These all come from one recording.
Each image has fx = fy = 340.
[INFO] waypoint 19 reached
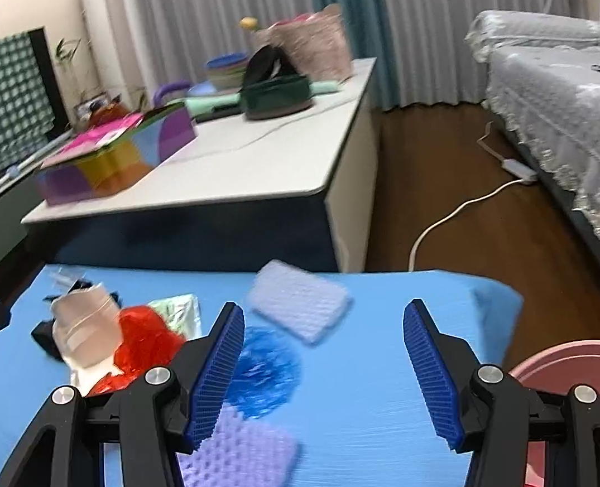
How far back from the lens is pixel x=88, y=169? 41.9 cm
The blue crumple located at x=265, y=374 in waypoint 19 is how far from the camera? 26.9 cm
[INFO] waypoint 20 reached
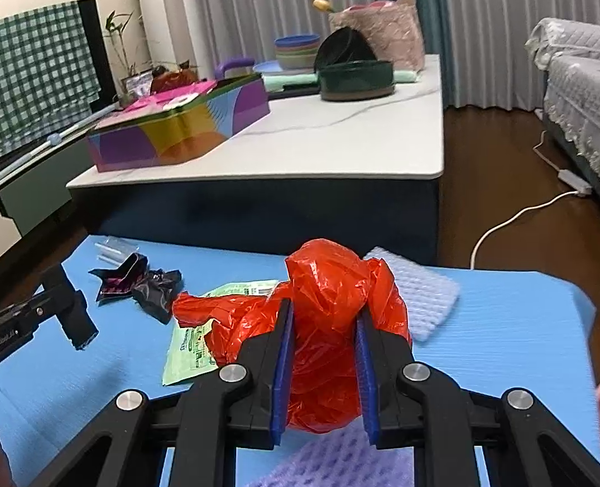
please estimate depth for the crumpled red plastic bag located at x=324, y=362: 12.5 cm
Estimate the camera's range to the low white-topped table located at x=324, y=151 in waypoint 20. 35.8 cm
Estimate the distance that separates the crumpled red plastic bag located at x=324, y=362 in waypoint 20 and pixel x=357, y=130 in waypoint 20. 33.6 cm
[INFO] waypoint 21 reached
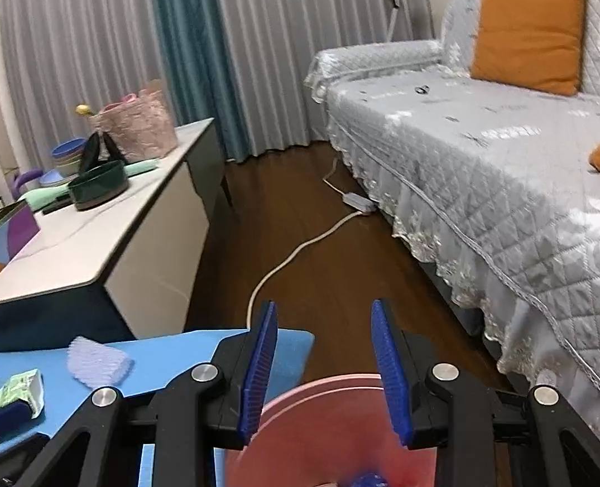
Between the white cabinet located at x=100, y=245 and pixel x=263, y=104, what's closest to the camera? the white cabinet located at x=100, y=245
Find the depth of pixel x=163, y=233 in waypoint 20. 44.8 cm
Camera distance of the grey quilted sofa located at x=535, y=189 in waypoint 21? 32.5 cm
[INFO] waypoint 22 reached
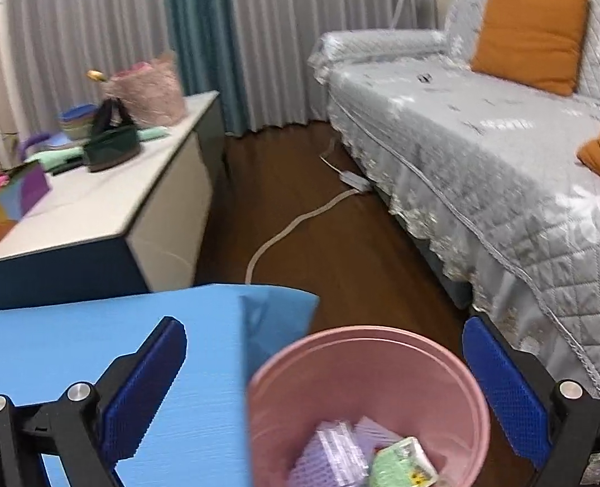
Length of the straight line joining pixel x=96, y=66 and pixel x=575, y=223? 246.3 cm
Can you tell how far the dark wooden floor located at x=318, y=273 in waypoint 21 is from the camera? 97.9 cm
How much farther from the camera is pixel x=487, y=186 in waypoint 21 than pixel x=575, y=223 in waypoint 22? 12.9 cm
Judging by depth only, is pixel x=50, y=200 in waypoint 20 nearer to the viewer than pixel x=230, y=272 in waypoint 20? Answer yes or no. no
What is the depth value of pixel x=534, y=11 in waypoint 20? 125.8 cm
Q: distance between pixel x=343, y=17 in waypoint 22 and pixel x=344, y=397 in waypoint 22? 214.0 cm
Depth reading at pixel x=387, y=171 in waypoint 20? 28.8 cm
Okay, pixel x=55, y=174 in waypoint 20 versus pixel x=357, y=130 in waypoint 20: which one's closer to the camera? pixel x=357, y=130 in waypoint 20
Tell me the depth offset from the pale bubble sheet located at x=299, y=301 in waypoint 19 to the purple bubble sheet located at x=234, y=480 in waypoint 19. -12.4 cm
